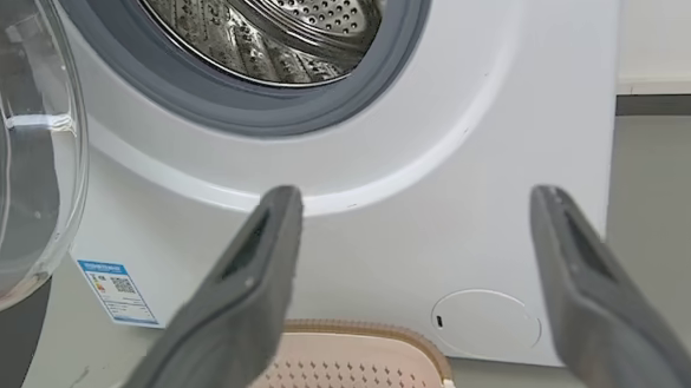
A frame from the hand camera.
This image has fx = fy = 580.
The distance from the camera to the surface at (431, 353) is 52 cm.
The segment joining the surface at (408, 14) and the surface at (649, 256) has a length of 53 cm.
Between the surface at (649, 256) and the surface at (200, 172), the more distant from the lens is the surface at (649, 256).
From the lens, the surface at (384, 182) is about 54 cm away.
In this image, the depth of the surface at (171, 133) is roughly 60 cm.
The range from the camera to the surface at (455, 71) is 46 cm.
